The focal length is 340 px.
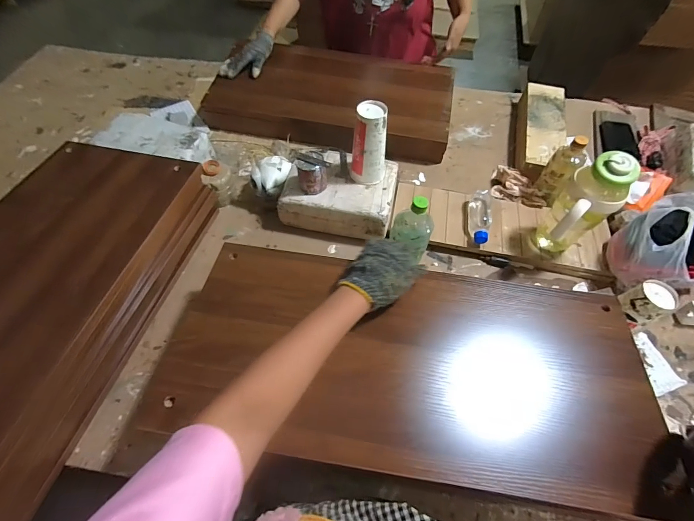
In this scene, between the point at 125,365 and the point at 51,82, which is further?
the point at 51,82

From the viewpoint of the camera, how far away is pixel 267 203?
862 millimetres

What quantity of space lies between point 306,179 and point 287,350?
17.15 inches

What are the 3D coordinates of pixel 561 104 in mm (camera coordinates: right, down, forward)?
(659, -479, 1031)

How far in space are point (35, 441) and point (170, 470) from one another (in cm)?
35.7

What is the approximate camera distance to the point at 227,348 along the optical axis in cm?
52.4

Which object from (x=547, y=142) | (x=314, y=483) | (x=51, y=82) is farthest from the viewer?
(x=51, y=82)

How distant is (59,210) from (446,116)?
955mm

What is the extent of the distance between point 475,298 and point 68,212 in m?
0.759

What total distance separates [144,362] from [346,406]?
0.439m

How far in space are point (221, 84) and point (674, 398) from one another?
51.78 inches

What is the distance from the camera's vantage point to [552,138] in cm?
97.4

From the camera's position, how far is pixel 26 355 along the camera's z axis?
48.7 centimetres

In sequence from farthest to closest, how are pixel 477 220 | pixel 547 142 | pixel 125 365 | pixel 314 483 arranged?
pixel 547 142 > pixel 477 220 > pixel 125 365 > pixel 314 483

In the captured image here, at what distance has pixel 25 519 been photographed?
1.633 feet

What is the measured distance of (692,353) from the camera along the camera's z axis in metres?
0.712

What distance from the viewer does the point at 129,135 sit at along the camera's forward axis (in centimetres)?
86.6

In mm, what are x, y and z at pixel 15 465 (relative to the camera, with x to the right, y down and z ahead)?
(-439, 272, 445)

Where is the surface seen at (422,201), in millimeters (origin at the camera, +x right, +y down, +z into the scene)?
(144, -111, 639)

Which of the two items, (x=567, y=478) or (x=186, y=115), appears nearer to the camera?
(x=567, y=478)

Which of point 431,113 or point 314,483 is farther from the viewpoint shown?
point 431,113

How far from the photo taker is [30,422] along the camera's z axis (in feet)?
1.496

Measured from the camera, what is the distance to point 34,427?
461 mm
